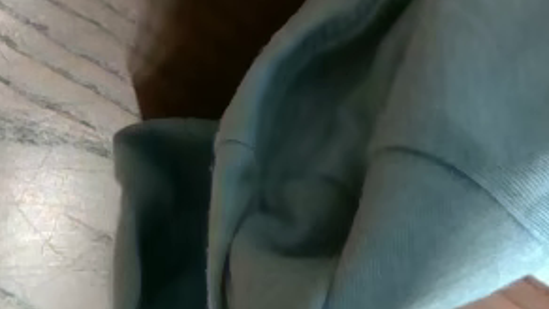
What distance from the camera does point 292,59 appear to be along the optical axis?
14.6 centimetres

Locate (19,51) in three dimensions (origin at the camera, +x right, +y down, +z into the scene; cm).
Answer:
(-6.3, -2.5, 14.9)

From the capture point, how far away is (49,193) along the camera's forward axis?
0.564ft

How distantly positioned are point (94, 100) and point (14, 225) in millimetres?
47

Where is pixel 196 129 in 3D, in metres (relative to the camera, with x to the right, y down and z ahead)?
(-0.021, -0.007, 0.165)

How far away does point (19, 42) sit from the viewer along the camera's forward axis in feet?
0.485

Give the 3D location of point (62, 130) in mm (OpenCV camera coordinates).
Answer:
(-57, -6, 163)

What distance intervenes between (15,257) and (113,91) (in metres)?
0.062

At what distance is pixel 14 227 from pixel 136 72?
6.0cm

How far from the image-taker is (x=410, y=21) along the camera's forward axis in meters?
0.155

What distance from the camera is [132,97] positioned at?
0.162 metres

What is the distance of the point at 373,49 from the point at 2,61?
9.3cm

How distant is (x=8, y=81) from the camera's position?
0.152m

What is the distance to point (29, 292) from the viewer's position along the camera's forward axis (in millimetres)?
189

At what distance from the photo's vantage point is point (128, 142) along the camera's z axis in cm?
16.4

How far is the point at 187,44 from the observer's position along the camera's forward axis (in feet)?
0.516
